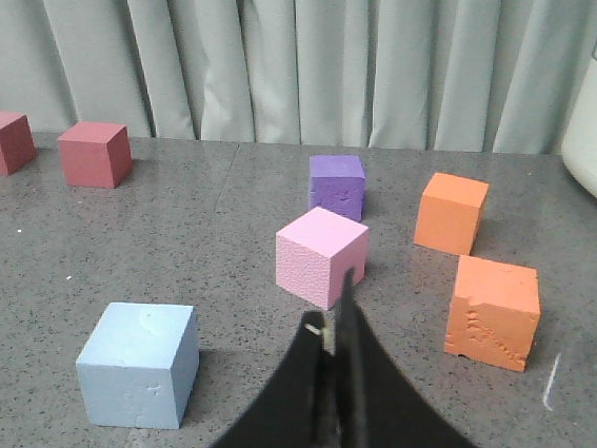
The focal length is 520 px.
(1) Planning a pinch grasp: is the resting block at <139, 356> narrower than the 19 centimetres finger gap? (yes/no)
Solution: Yes.
(2) Let me know the depth of the pink cube at <97, 160>. Roughly is fine. Reply in plain English.
Solution: It's about 62 centimetres away.
(3) Which one's further back, the resting block at <139, 356> or the purple cube at <338, 176>? Reply in plain English.
Solution: That's the purple cube.
